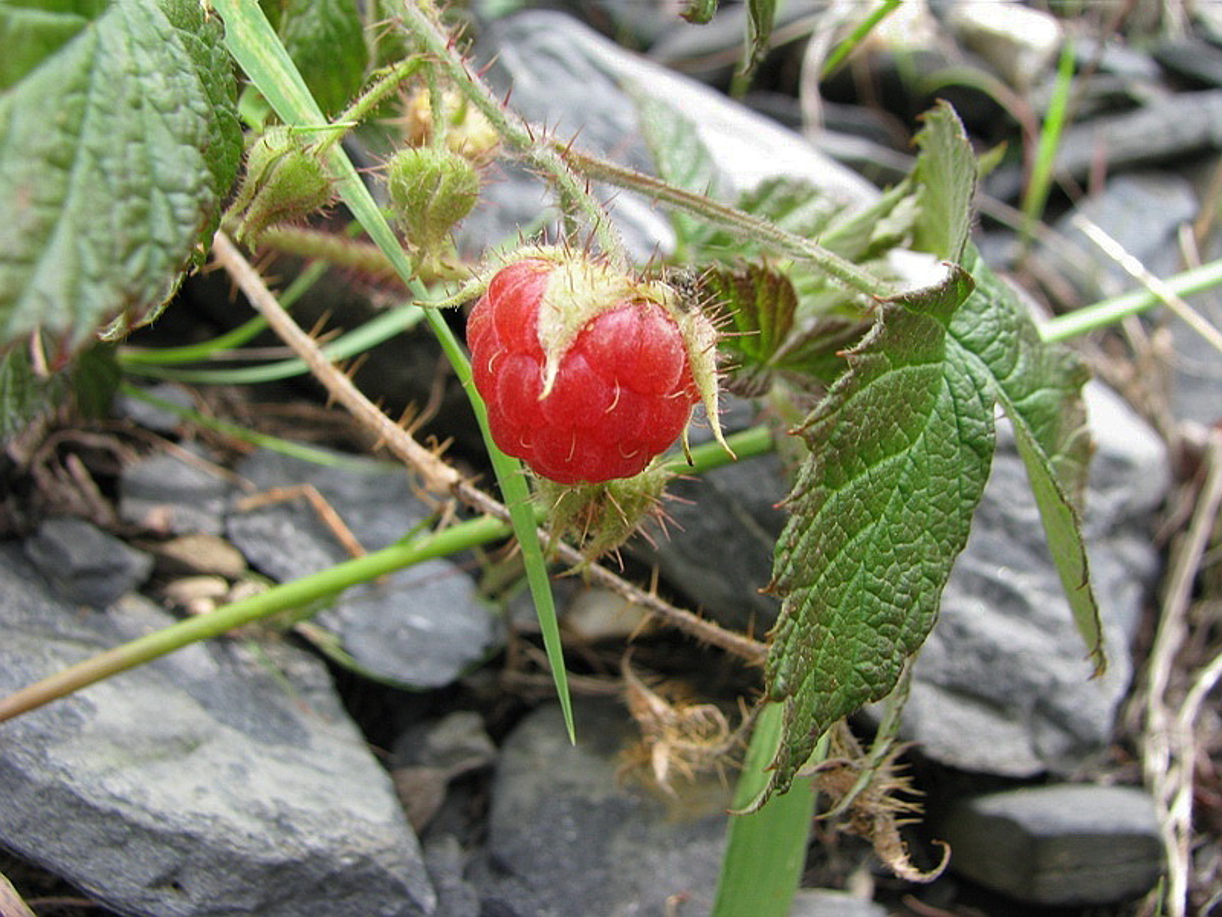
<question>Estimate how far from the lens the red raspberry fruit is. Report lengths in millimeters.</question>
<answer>83 mm</answer>
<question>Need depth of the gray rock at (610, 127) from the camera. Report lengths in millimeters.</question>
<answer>166 mm</answer>
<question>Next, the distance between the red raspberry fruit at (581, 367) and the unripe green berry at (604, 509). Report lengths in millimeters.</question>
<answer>13 mm</answer>
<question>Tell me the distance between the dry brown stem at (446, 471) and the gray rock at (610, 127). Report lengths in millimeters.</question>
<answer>66 mm</answer>
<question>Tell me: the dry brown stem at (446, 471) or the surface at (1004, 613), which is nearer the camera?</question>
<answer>the dry brown stem at (446, 471)</answer>
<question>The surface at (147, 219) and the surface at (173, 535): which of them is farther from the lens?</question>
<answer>the surface at (173, 535)</answer>
